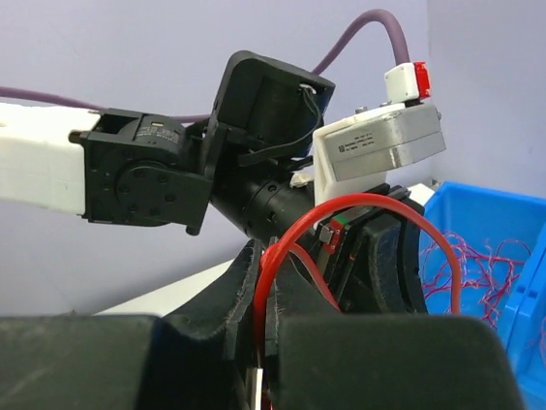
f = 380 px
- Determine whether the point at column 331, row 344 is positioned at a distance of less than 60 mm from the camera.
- yep
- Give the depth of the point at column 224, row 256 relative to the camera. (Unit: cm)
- 71.9 cm
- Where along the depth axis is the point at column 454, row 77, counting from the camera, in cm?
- 64.7 cm
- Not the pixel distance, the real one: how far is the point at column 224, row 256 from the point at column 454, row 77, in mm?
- 519 mm
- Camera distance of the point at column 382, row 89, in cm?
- 67.7 cm
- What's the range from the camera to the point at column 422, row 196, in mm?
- 737 mm
